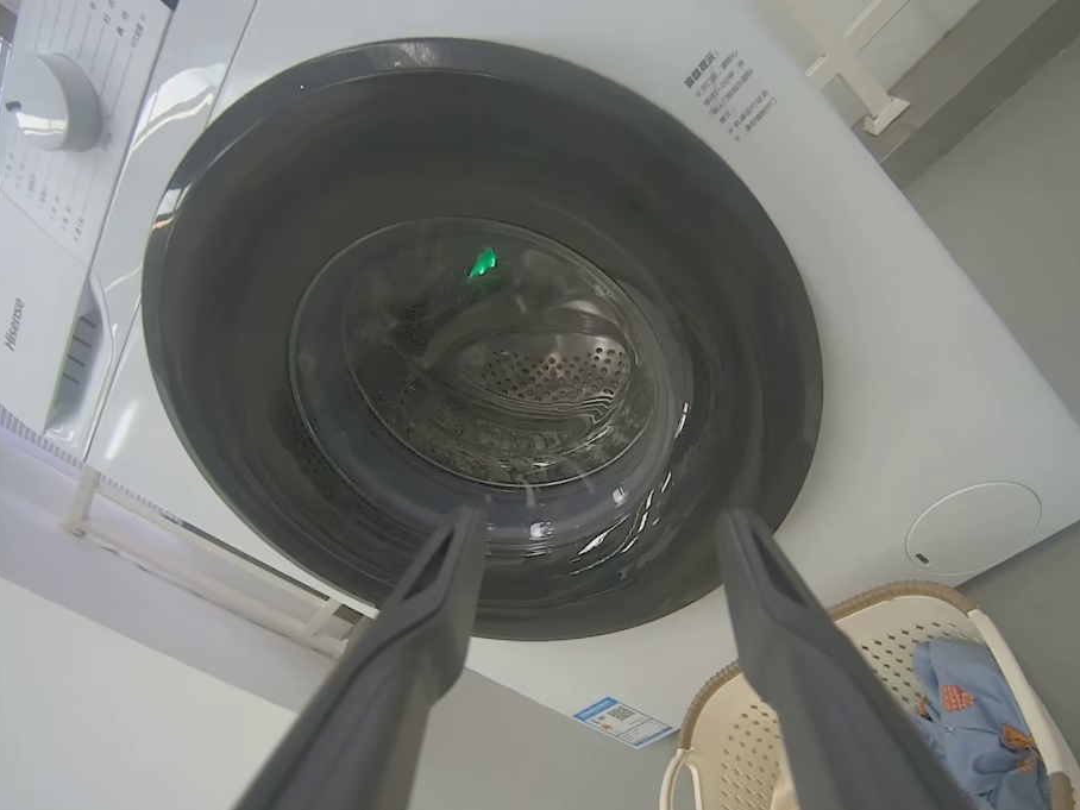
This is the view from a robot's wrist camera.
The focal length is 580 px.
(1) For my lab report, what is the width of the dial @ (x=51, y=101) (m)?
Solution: 0.057 meters.
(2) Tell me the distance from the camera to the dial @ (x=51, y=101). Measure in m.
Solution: 0.317 meters.
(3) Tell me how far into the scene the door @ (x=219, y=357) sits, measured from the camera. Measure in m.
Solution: 0.400 meters.
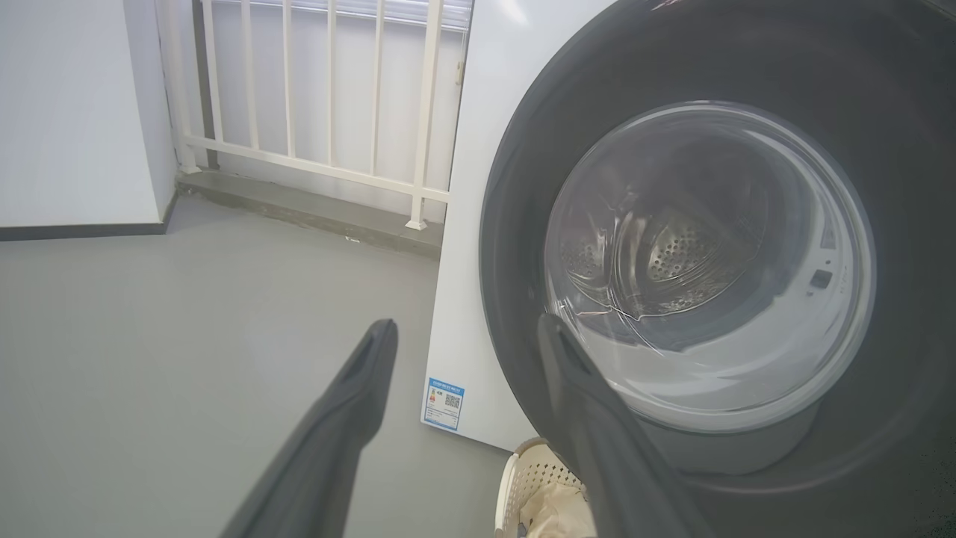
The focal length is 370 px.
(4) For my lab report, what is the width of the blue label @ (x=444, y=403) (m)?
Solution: 0.064 meters.
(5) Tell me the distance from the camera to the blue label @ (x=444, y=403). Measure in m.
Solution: 0.642 meters.
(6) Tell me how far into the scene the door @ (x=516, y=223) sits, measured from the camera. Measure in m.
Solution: 0.468 meters.
